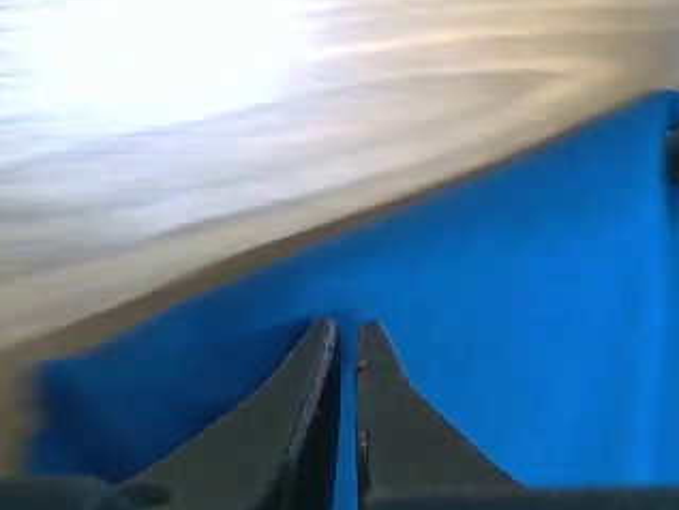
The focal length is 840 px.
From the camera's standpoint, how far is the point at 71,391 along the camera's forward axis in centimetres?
14.2

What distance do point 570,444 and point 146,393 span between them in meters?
0.11

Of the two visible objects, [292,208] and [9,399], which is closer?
[9,399]

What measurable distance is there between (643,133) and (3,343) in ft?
0.58

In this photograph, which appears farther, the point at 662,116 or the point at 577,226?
the point at 662,116

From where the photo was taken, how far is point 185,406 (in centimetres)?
14.4

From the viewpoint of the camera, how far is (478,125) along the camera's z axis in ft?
0.67

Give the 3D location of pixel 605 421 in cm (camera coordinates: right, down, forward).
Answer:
(6.8, 4.2, 21.1)

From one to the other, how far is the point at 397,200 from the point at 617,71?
3.59 inches

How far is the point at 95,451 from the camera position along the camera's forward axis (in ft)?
0.46

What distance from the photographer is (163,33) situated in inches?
5.92

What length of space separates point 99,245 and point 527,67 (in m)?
0.12

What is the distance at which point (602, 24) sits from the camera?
0.753 feet

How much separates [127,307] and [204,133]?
1.37 inches

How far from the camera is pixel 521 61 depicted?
21.0 cm

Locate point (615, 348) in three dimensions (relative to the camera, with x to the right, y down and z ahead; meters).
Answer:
(0.072, 0.024, 0.215)

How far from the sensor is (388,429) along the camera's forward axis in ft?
0.31

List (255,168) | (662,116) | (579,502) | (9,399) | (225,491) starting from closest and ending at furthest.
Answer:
(579,502) → (225,491) → (9,399) → (255,168) → (662,116)

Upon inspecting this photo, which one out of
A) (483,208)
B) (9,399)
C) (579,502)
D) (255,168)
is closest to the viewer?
(579,502)

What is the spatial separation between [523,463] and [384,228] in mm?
64

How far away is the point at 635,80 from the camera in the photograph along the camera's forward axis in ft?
0.79

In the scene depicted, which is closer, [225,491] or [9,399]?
[225,491]

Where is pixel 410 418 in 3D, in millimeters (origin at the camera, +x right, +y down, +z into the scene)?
(8, 19, 97)
